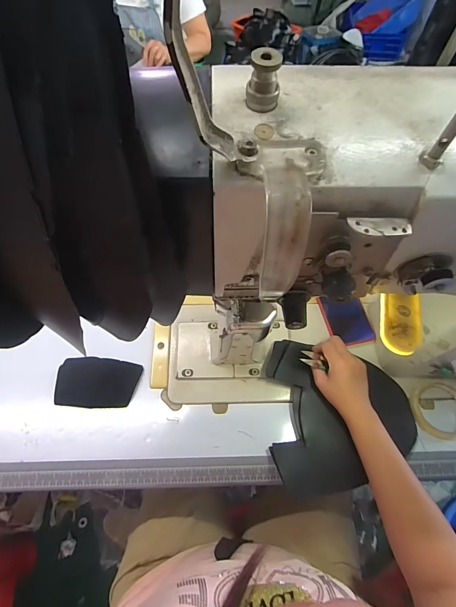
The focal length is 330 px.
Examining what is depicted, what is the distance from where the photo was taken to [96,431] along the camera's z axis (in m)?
0.517

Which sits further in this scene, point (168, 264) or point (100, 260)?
point (168, 264)

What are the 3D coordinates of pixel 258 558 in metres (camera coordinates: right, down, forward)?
(0.031, 0.261, 0.336)

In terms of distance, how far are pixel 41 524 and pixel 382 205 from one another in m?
1.343

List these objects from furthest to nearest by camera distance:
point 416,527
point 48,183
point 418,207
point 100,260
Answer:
point 416,527, point 418,207, point 100,260, point 48,183

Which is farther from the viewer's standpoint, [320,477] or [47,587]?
[47,587]

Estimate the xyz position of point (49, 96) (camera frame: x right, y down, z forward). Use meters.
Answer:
(-0.055, -0.064, 0.102)

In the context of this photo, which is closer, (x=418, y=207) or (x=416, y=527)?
(x=418, y=207)

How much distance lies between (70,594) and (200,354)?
96.7cm

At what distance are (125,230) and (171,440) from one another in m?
0.431

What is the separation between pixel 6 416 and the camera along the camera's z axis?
20.67 inches

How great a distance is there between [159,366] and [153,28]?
144.3 cm

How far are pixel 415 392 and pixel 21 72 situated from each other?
61.9cm

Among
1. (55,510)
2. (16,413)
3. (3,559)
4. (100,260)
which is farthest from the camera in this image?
(55,510)

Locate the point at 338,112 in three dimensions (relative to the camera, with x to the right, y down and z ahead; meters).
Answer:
(0.066, -0.115, 0.198)

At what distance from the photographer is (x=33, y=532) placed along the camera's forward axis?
103.3 cm

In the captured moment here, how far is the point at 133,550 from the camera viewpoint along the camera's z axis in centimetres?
56.0

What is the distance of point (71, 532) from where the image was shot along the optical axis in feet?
3.439

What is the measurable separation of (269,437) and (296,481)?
0.069 m

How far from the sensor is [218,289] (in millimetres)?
282

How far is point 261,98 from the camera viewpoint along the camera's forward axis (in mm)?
191

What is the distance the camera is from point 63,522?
1.049 metres

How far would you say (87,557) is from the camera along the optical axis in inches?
39.96
